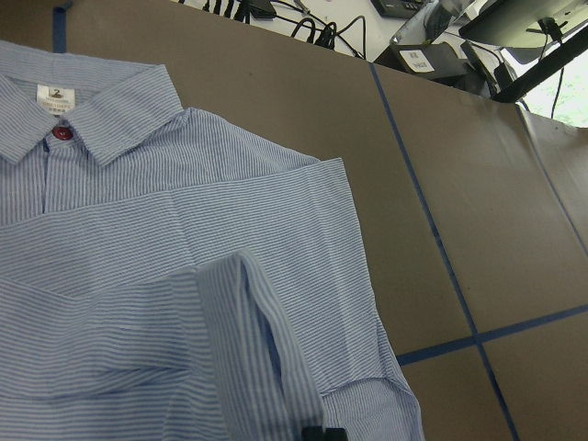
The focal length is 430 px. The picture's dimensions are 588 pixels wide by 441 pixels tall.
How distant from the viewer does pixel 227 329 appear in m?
0.210

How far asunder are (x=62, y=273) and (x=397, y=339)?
294 mm

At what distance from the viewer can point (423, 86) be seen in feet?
2.215

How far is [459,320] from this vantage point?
1.553 feet

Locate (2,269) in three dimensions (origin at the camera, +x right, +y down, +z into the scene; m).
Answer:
(-0.178, 0.028, 0.259)

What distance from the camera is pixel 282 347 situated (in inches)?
7.55

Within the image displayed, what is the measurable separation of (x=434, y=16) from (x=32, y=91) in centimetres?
75.2

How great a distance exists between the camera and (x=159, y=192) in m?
0.340

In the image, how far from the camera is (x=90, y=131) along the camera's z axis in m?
0.324

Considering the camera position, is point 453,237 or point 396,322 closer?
point 396,322

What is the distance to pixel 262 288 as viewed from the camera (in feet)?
0.687

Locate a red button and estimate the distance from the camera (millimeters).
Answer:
[62,134], 316 millimeters

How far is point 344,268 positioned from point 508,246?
1.042ft

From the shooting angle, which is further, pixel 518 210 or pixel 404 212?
pixel 518 210

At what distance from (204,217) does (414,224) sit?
26.6cm

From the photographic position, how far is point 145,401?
9.89 inches

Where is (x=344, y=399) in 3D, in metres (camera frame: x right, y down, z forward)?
(0.041, 0.143, 0.347)
